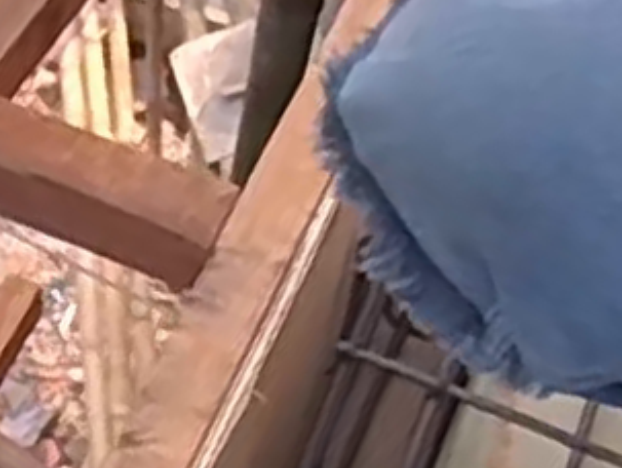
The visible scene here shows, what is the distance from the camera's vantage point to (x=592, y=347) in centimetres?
40.7

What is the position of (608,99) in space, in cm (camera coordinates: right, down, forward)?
(8.1, -3.7, 37.9)

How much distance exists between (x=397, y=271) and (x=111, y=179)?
0.242 m

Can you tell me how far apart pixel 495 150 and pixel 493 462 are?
389 mm

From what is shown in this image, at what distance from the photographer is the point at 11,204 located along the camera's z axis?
0.670m

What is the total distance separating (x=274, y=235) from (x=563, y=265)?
0.249 m

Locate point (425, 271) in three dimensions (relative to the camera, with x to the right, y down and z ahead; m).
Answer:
(0.037, 0.012, 0.449)

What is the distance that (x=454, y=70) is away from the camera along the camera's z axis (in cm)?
38.6

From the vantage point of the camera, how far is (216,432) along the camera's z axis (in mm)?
580

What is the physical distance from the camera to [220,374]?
59.5 cm

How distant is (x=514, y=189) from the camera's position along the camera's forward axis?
1.268ft

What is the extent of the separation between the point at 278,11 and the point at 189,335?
118.2 centimetres

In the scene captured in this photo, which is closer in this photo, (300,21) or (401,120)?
(401,120)

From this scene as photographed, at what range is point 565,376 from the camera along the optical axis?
0.421 meters

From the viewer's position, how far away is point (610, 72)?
0.380 meters

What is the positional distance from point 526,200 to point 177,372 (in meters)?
0.244

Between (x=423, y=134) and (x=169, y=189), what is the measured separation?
0.272m

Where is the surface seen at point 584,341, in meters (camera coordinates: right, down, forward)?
(0.078, 0.031, 0.406)

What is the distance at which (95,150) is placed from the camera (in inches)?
26.02
